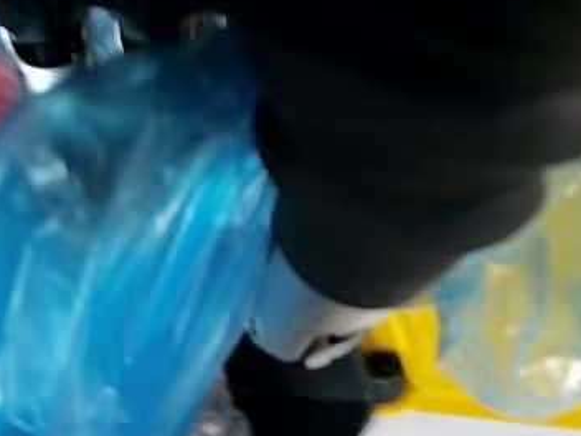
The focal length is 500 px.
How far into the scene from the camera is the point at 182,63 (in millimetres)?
109

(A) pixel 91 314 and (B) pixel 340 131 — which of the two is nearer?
(B) pixel 340 131

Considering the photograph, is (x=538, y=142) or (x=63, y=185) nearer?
(x=538, y=142)

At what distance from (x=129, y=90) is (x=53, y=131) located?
23 millimetres

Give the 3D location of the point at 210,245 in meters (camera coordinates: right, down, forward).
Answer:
(-0.019, 0.006, 0.117)

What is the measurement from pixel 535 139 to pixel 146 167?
8.2 centimetres

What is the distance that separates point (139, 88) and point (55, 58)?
0.068 feet

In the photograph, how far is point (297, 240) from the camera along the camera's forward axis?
80 millimetres

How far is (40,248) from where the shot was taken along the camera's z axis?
0.12 metres

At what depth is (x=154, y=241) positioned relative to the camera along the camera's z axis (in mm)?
115

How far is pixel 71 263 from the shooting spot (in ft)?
0.38

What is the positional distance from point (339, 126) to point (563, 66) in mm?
21

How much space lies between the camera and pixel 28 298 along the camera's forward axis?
0.391 ft

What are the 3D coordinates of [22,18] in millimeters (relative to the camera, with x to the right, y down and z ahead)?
(-53, -39, 97)

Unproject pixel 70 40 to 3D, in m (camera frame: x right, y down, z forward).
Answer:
(-0.048, -0.039, 0.108)

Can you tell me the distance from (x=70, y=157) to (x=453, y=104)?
0.305 feet

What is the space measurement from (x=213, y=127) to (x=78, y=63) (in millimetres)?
36

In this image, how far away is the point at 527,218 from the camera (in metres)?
0.07

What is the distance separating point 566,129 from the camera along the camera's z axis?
0.06m

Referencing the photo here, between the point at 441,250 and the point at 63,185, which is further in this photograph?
the point at 63,185

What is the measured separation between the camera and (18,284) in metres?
0.12
